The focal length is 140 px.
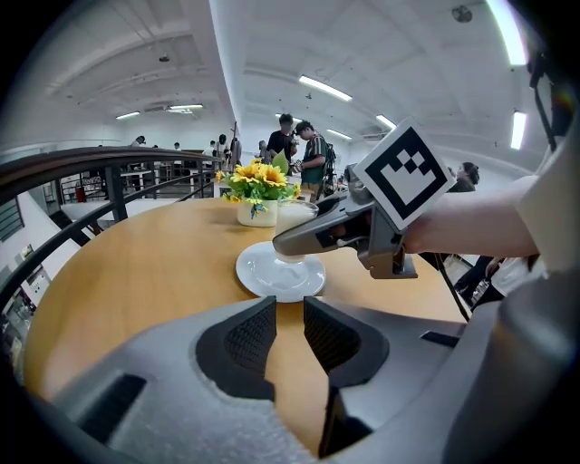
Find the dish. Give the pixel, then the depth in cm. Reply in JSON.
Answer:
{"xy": [264, 275], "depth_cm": 20.4}

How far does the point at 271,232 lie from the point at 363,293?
0.26 meters

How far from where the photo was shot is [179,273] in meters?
0.18

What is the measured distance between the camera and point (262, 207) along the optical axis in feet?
0.98

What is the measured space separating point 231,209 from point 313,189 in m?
1.25

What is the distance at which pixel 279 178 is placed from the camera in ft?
1.15

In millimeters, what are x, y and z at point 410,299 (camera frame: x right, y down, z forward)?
(231, 132, 196)

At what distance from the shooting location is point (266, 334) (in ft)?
0.29

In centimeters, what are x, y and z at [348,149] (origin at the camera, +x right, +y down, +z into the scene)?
(265.4, -373.3, 548.4)

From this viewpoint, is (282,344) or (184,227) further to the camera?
(184,227)

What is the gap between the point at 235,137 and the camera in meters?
2.20

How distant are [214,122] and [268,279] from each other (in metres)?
6.75

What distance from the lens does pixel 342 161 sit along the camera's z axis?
5551 mm

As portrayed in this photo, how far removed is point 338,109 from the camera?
363.0cm

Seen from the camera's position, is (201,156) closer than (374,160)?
No

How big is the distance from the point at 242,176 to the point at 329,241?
11.78 inches

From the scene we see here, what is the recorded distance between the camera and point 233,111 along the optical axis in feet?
7.84

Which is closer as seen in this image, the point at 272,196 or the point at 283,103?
the point at 272,196
